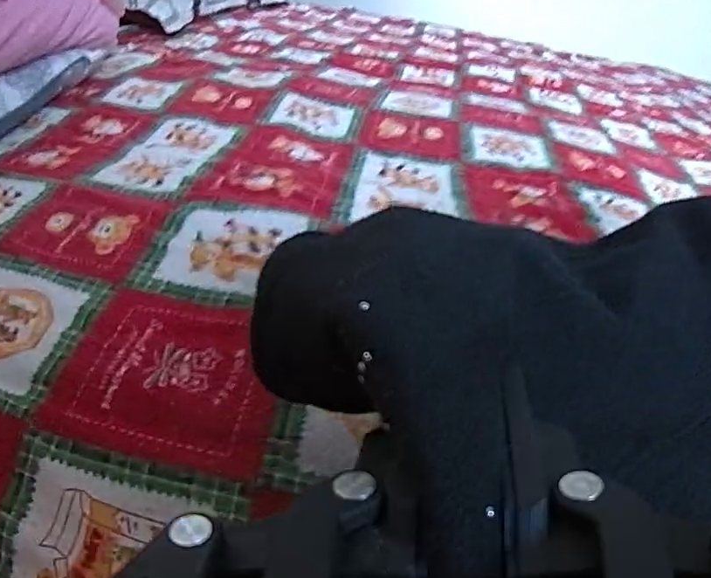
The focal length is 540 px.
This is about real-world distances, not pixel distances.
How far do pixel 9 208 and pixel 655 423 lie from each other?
0.37 m

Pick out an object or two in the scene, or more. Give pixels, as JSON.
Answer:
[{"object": "black pants", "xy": [615, 341]}]

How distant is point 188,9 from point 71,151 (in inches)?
20.47

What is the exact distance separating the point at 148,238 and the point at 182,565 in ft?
0.84

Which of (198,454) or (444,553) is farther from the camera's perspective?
(198,454)

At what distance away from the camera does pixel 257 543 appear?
7.5cm

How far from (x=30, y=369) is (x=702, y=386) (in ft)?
0.87

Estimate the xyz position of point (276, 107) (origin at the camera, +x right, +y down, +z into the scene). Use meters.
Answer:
(-0.082, -0.173, 0.498)

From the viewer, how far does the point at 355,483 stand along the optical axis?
0.09 m

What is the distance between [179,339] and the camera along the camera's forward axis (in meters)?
0.23

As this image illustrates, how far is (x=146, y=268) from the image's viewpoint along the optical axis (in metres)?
0.27

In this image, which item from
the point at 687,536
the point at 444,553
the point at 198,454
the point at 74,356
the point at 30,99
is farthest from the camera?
the point at 30,99

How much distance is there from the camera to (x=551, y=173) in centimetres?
45.8

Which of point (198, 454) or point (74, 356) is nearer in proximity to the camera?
point (198, 454)

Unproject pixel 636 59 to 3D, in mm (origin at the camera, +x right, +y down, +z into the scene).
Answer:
(1206, -1012, 1957)

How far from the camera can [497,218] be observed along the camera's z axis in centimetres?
36.8

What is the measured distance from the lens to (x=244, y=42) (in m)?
0.74

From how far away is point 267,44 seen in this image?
0.74 m
